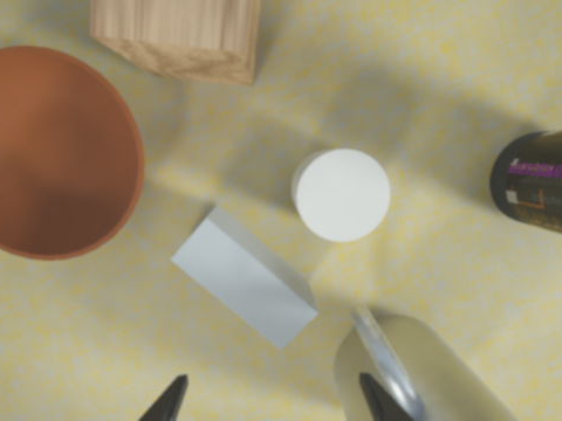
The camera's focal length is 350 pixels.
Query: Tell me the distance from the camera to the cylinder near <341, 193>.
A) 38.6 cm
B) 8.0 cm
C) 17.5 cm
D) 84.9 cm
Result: C
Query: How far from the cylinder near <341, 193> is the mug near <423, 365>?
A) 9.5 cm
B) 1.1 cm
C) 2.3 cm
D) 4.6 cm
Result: A
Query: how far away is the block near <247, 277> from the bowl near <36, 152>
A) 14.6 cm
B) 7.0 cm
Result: A
